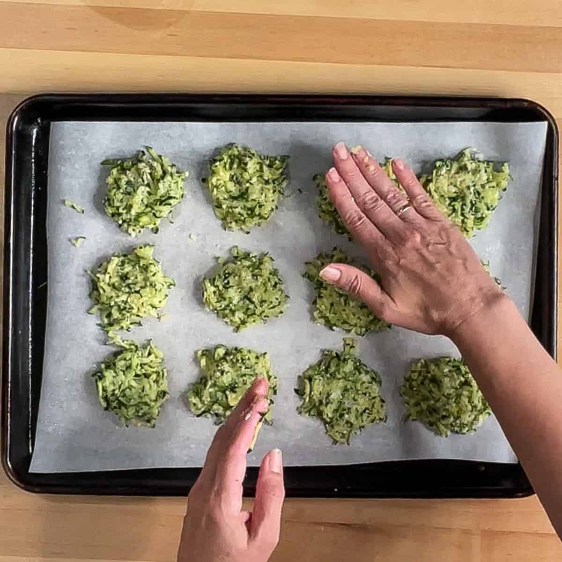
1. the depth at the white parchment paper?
94.3 centimeters
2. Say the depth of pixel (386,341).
94.3 centimeters
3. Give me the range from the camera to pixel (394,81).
94.2 centimeters
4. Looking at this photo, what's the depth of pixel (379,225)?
89.3 centimeters
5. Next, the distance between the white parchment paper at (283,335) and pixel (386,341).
8.6 centimeters
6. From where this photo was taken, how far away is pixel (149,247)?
93.5 centimeters
